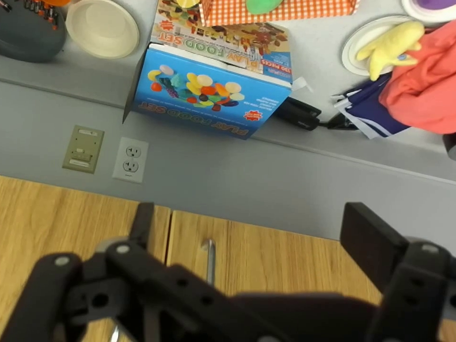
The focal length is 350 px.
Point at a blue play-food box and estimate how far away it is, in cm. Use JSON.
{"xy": [201, 91], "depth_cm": 68.1}
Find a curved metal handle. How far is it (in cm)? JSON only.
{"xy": [209, 246], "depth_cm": 37.7}
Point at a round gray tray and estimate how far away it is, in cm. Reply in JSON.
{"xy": [15, 32], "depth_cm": 80.3}
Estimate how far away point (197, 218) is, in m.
0.390
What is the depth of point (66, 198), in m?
0.370
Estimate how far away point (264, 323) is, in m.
0.076
